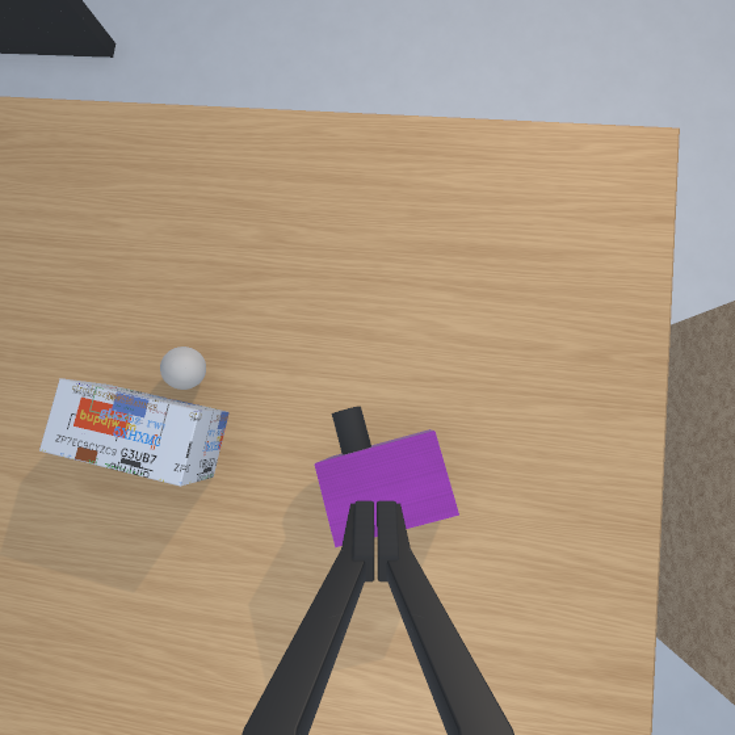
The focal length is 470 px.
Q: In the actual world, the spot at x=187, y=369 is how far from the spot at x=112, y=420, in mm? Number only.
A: 58
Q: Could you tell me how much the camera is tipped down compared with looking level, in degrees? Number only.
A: 81
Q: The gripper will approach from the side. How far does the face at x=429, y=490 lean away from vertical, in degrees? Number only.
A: 90
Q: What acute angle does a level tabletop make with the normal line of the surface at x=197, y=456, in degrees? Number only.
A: 0
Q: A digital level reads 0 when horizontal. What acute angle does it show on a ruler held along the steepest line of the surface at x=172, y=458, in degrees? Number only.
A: 0
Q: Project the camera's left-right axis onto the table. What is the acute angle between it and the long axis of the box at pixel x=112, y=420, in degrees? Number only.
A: 12
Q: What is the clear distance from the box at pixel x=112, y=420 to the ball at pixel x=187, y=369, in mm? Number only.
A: 9
